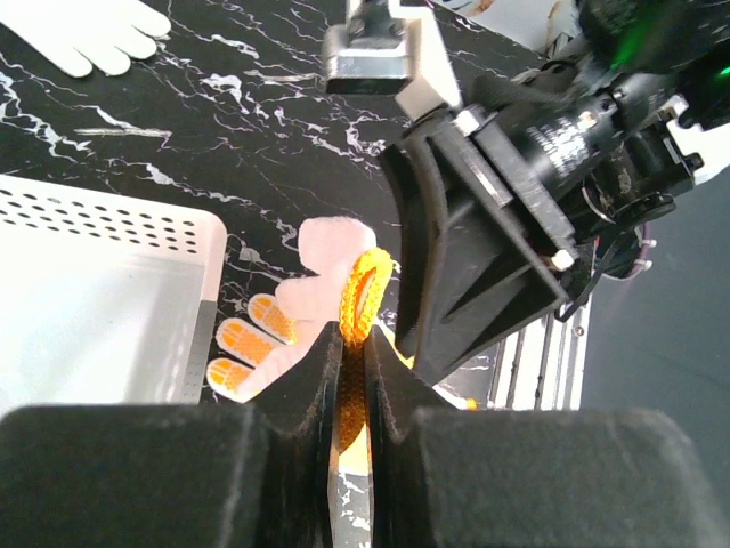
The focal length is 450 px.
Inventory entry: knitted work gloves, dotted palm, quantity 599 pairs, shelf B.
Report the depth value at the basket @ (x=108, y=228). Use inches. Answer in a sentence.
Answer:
From the viewpoint of this photo, the basket @ (x=108, y=228) is 13.3 inches away.
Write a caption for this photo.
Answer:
A robot gripper pinches an orange knitted piece of a glove above a black marbled surface, with a second robot arm close by.
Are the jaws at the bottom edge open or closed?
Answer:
Closed on something
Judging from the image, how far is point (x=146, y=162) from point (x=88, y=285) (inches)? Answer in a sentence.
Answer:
Going straight from point (x=146, y=162) to point (x=88, y=285) covers 4.9 inches.
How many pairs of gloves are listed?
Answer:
The entry lists 599 pairs of gloves.
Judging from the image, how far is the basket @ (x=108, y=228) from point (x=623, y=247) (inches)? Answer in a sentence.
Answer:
The vector from the basket @ (x=108, y=228) to point (x=623, y=247) has a length of 21.0 inches.
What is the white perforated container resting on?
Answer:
It is on a black surface with white marble-like veins.
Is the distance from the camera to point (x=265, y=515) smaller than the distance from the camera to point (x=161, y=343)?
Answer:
Yes.
